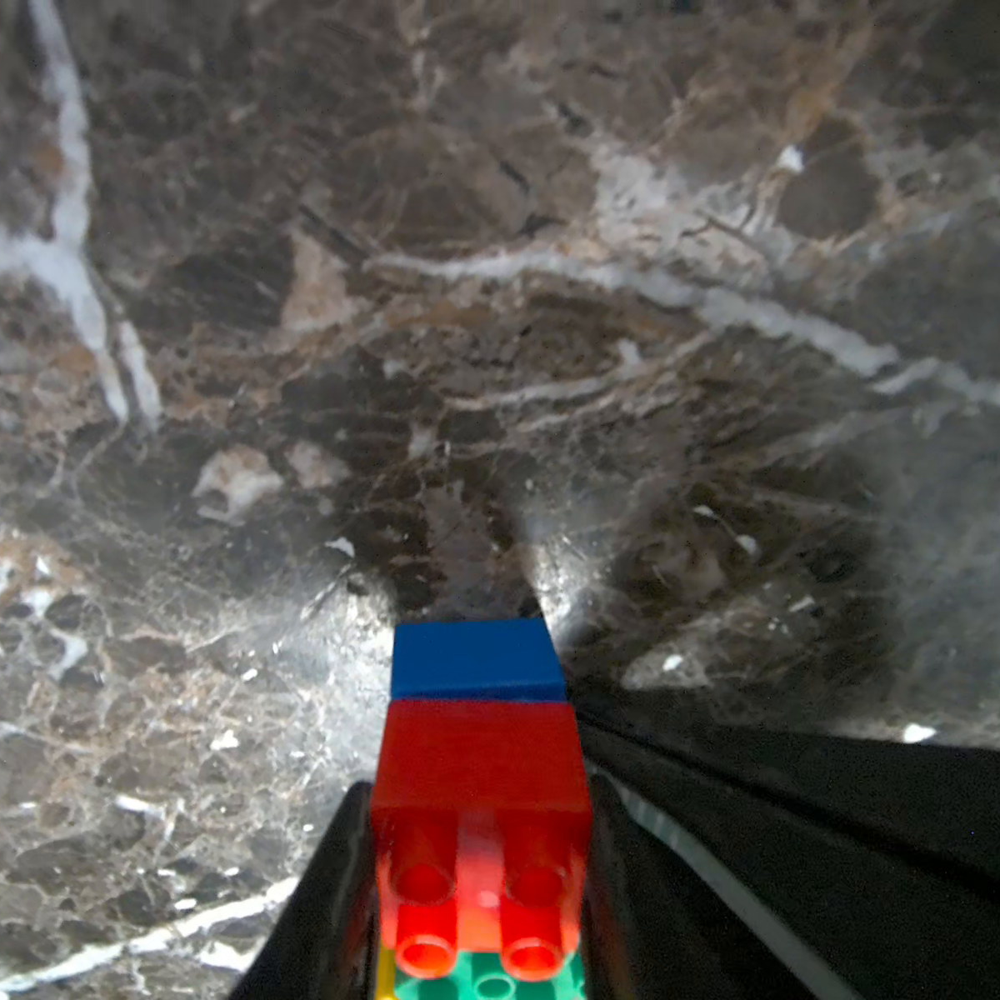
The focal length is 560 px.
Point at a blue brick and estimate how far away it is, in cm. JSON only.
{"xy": [477, 657], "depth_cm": 10.6}
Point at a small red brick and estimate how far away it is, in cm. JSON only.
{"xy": [481, 762], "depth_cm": 8.6}
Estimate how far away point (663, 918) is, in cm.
6.4
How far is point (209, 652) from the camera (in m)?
0.118
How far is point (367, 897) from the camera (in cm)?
7.9
